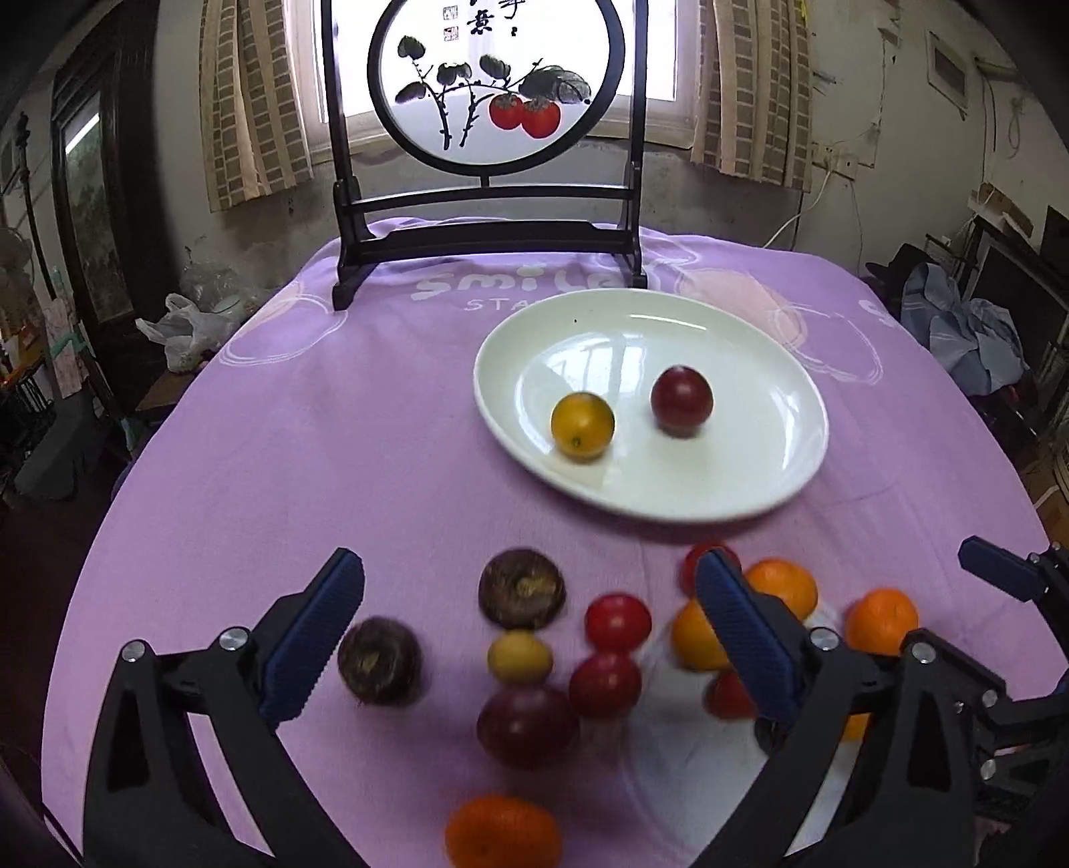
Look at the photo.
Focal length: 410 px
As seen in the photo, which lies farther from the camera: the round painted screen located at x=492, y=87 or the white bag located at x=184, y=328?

The white bag is farther.

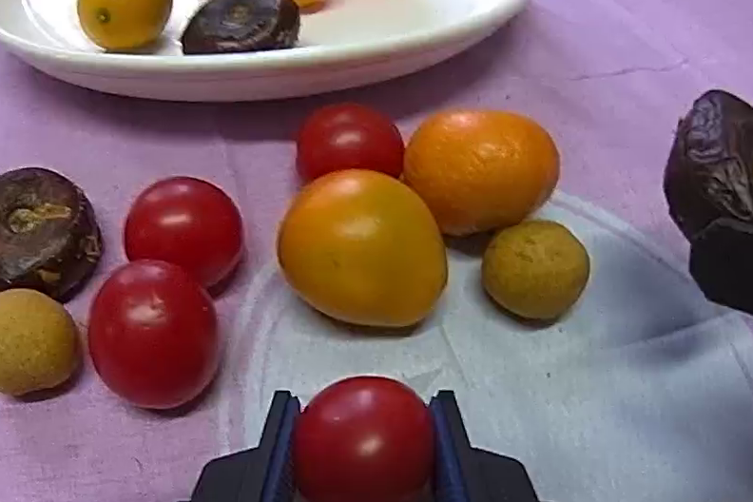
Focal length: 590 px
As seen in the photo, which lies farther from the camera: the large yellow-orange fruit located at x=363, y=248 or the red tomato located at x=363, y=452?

The large yellow-orange fruit is farther.

